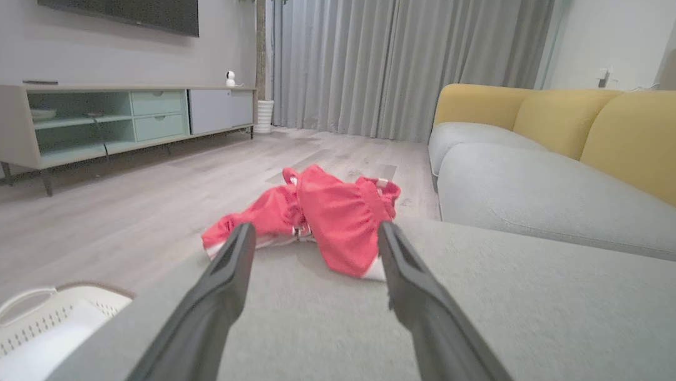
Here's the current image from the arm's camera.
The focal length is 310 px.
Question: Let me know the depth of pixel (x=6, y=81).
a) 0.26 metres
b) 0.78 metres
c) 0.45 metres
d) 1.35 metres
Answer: d

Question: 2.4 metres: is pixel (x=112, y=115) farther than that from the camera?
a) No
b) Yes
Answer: a

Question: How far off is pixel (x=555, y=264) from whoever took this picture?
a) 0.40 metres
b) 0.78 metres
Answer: a

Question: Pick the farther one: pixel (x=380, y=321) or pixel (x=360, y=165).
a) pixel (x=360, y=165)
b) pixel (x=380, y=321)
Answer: a

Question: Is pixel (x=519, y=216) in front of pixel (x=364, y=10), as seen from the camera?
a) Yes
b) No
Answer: a

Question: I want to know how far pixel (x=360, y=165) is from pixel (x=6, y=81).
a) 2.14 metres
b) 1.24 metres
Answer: a

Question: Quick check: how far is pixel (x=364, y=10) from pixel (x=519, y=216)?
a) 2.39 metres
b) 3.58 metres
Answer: b

